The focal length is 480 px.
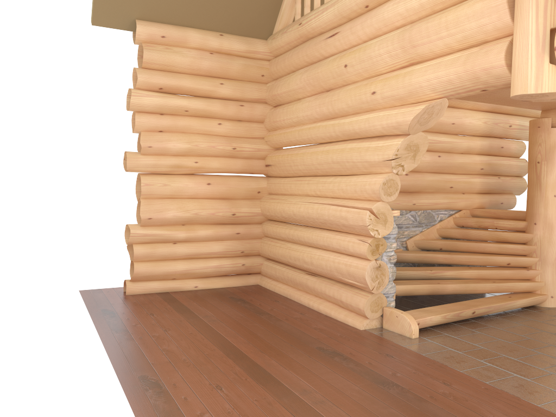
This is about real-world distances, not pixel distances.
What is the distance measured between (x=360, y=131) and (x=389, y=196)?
0.92 metres

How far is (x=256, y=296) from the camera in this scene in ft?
25.6

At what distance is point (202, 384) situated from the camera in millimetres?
4337

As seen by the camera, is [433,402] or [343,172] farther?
[343,172]

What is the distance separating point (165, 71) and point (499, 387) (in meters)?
6.43

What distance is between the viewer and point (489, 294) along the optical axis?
8.30 m

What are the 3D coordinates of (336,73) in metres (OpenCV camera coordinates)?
(0.81, -1.85, 6.61)

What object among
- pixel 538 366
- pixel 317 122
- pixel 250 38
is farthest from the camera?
pixel 250 38

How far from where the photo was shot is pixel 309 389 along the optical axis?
14.0 feet

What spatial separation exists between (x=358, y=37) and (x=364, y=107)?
975mm

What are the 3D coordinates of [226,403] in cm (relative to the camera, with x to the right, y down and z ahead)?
(-42, 161, 398)

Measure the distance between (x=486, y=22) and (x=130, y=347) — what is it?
488 cm

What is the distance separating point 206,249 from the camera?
8302 mm

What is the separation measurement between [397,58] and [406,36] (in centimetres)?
29

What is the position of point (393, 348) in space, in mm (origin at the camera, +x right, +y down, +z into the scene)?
(1296, 1570, 5407)

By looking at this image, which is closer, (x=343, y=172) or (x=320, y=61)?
(x=343, y=172)

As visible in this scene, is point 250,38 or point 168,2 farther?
point 250,38

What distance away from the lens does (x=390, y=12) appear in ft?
18.6

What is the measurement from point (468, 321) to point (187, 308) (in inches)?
155

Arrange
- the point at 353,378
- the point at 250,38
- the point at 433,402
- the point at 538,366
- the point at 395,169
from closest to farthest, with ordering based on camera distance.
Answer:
the point at 433,402 → the point at 353,378 → the point at 538,366 → the point at 395,169 → the point at 250,38

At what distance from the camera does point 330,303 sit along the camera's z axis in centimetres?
685

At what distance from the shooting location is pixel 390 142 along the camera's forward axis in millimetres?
5795

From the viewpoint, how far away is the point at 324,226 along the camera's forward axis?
273 inches
